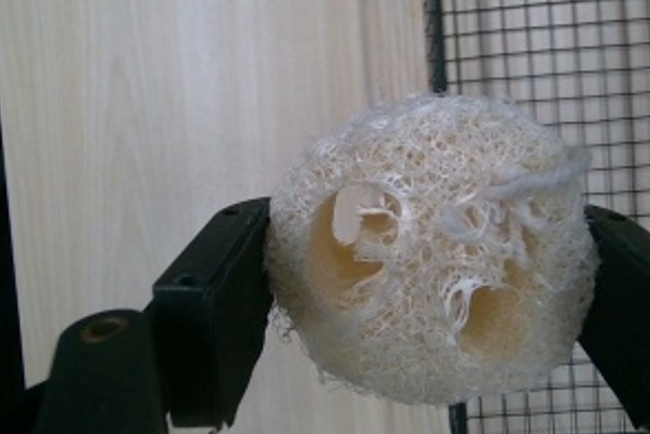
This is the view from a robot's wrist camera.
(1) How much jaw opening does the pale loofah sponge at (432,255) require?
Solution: 54 mm.
